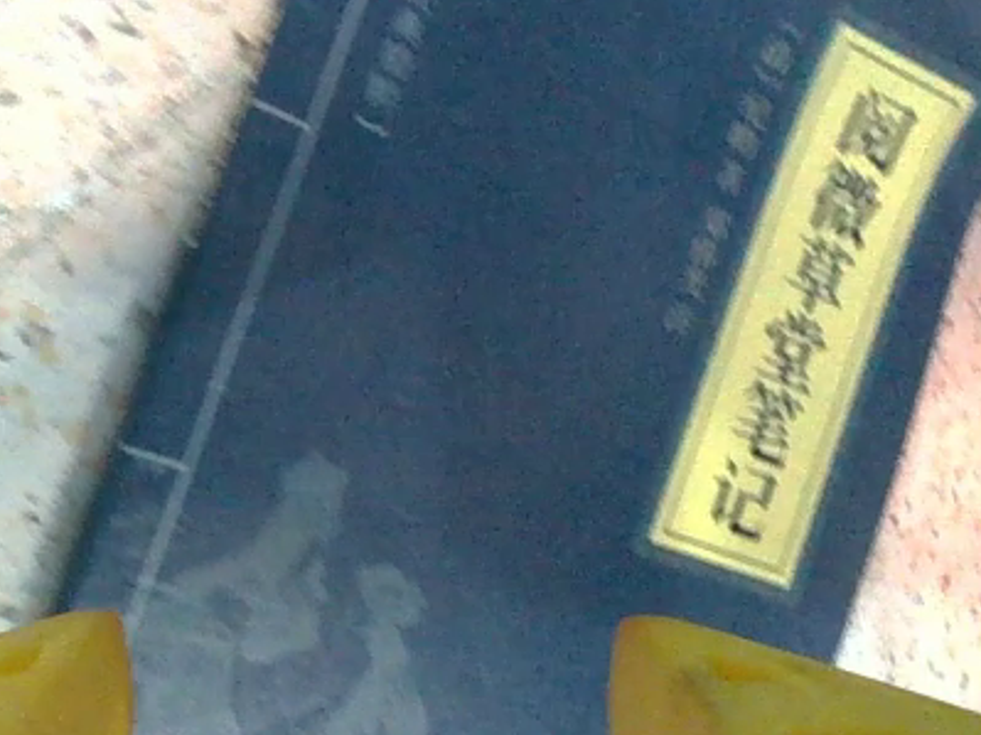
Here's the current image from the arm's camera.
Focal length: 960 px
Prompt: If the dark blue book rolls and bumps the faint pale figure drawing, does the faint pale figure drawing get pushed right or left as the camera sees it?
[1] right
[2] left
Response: [2] left

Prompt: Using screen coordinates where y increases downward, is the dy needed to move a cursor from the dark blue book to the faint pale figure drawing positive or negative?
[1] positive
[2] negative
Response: [1] positive

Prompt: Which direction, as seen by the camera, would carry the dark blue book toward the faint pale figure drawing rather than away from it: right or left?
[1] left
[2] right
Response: [1] left

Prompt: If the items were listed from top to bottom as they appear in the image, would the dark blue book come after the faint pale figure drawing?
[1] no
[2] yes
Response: [1] no

